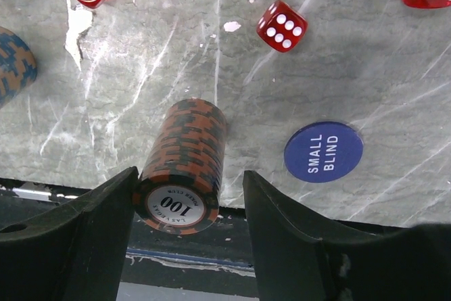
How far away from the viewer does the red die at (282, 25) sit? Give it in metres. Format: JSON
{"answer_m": 0.132}

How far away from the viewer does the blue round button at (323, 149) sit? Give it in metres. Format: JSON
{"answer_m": 0.184}

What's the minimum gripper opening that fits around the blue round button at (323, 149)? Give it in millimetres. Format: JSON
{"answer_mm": 48}

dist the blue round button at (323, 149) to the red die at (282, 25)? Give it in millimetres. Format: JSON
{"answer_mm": 88}

